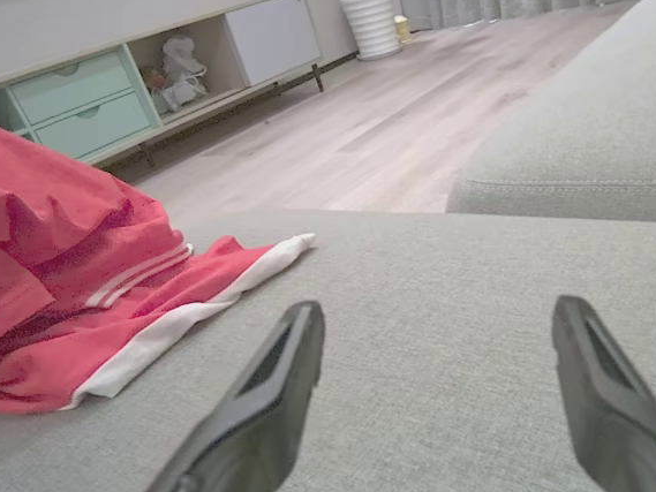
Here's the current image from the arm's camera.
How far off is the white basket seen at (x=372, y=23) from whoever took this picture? Close to 3.458 metres.
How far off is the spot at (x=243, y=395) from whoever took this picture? Close to 0.088 metres.
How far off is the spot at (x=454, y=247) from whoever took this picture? Close to 0.381 metres.
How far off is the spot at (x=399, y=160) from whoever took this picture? Close to 1.731 metres.
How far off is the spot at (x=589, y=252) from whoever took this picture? Close to 0.318 metres.
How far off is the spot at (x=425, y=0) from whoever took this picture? Close to 3.965 metres.
